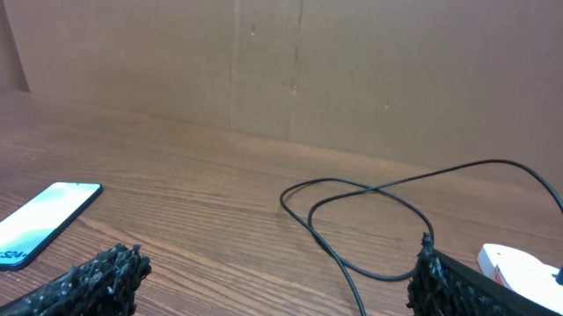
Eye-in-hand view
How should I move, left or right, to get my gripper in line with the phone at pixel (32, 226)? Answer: left
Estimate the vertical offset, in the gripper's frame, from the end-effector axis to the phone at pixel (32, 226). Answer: down 0.150 m
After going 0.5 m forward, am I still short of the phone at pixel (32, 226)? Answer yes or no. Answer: no
